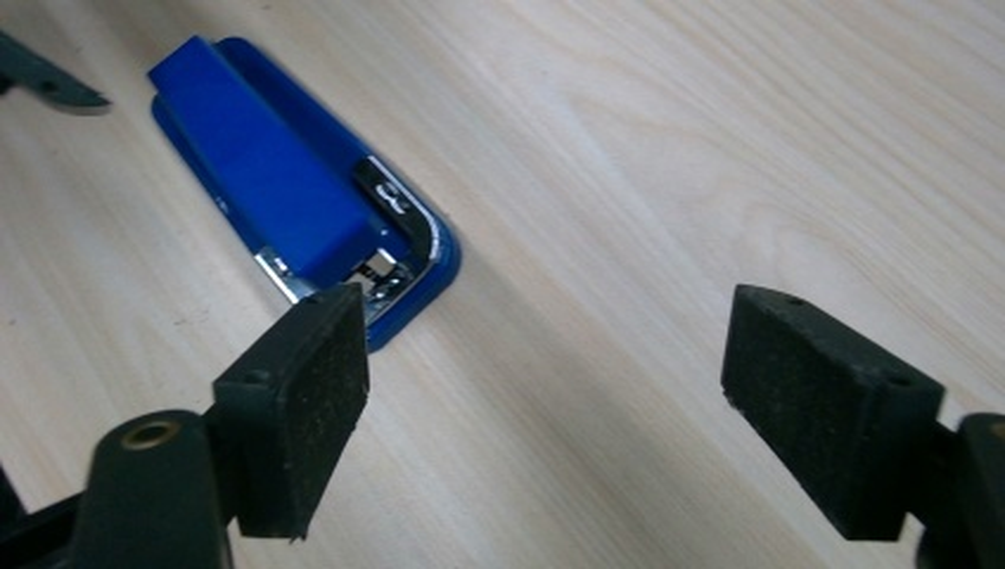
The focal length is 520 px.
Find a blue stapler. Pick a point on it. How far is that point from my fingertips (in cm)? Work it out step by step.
Where the fingertips would meet: pixel (542, 324), depth ≈ 11.2 cm
Blue stapler: pixel (330, 219), depth ≈ 12.6 cm
Forward = object depth − fingertip depth = 12.6 − 11.2 = 1.4 cm
Right of the fingertips ≈ -5.1 cm
Down from the fingertips ≈ -2.5 cm
Distance = √(forward² + right² + down²) = √(1.4² + (-5.1)² + (-2.5)²) = 5.8 cm
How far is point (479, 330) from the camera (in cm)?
17.7
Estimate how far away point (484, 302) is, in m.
0.179
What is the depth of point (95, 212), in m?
0.200
